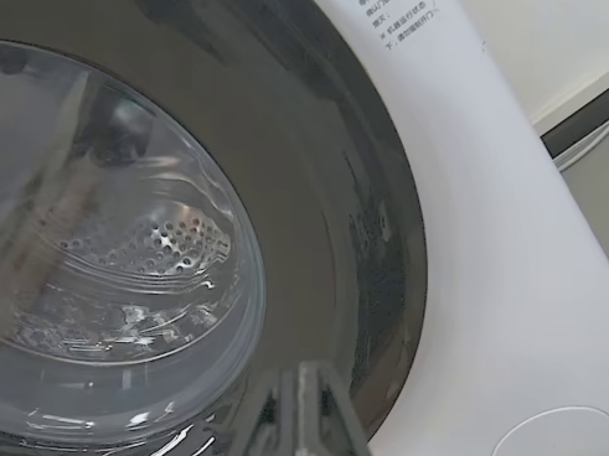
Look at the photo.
[INFO] the surface at column 473, row 160 z distance from camera: 35 cm.
[INFO] camera depth of the surface at column 256, row 241: 34 cm.
[INFO] the surface at column 329, row 138 distance from lens: 30 cm.
[INFO] 3D distance between the surface at column 417, row 22 and the surface at column 256, row 79: 9 cm.
[INFO] the surface at column 329, row 138 / the surface at column 473, row 160 distance: 10 cm.
[INFO] farther object (the surface at column 517, row 175 | the surface at column 256, row 79): The surface at column 517, row 175.
[INFO] distance between the surface at column 256, row 241 and the surface at column 517, row 175: 16 cm.
